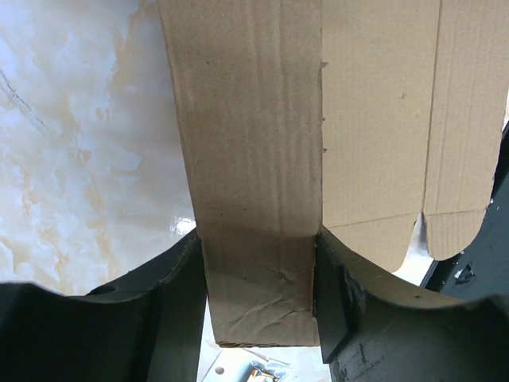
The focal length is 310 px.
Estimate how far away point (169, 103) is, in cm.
18.5
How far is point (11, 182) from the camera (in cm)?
18.9
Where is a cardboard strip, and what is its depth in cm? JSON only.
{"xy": [244, 57], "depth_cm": 9.7}
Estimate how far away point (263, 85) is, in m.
0.10
